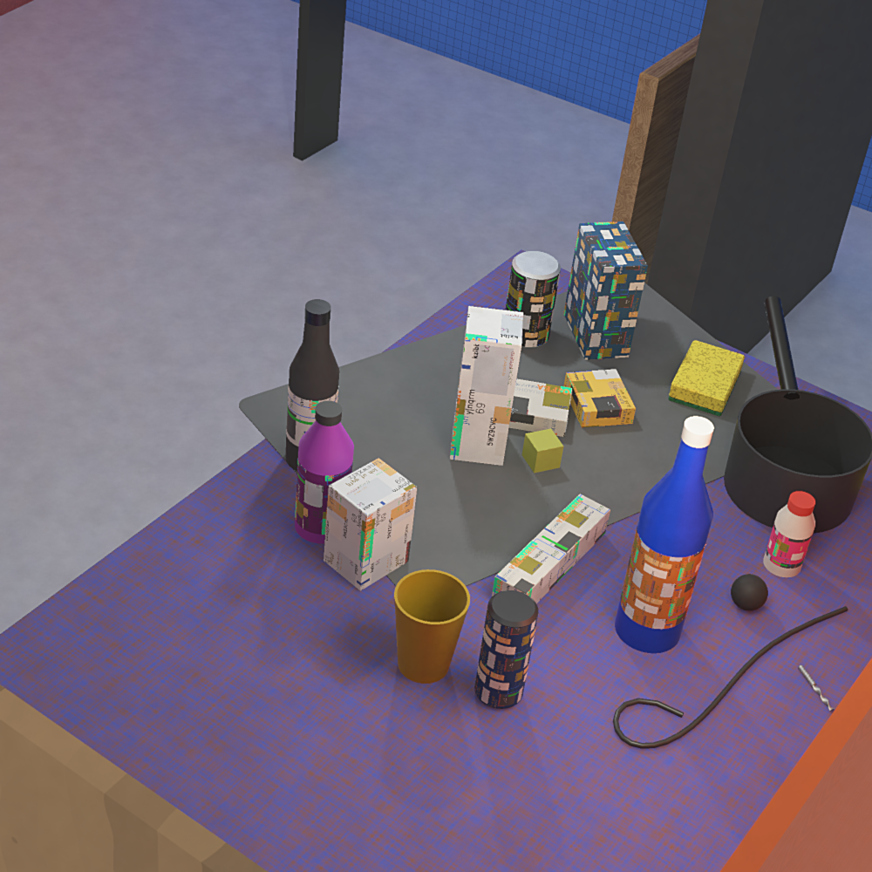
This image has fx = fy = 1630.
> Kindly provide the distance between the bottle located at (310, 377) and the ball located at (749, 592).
1.9 ft.
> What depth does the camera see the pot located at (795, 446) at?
7.0 ft.
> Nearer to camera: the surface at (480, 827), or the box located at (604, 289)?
The surface at (480, 827).
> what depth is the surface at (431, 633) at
5.6 ft.
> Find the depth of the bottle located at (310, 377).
6.3 ft.
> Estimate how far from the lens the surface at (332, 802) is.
5.4 ft.
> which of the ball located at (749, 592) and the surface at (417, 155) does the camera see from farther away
The surface at (417, 155).
